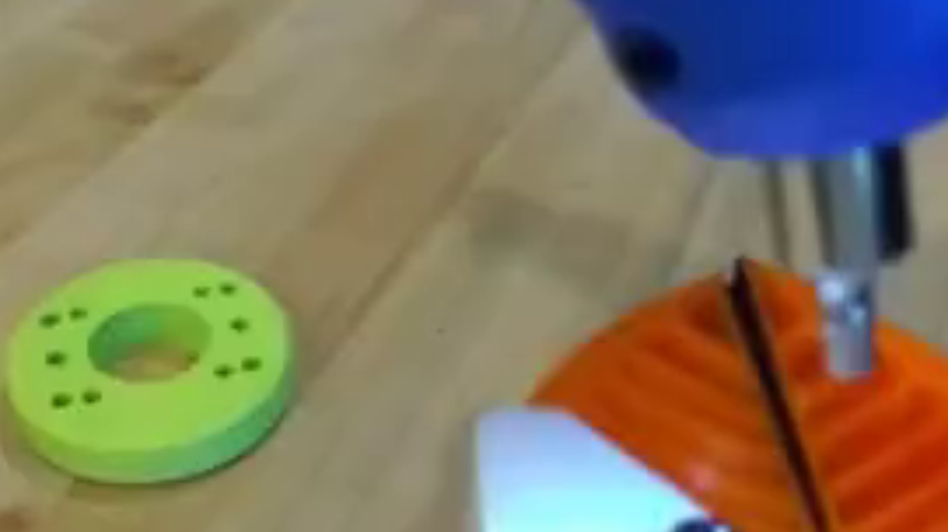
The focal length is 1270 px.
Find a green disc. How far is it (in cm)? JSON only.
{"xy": [148, 355], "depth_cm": 41.5}
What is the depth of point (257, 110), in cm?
54.4
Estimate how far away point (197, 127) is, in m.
0.533
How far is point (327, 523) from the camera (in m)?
0.368
